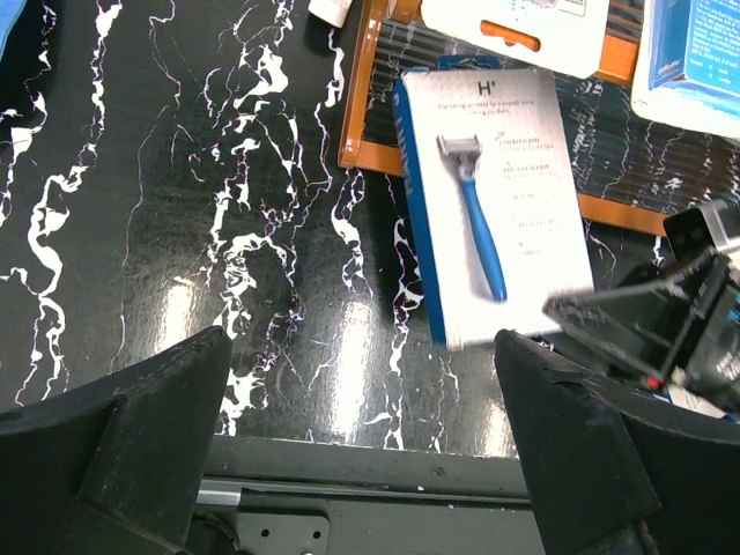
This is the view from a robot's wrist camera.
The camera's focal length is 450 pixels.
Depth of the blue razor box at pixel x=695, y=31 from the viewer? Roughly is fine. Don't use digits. twenty-three centimetres
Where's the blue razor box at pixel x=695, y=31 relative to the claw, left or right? right
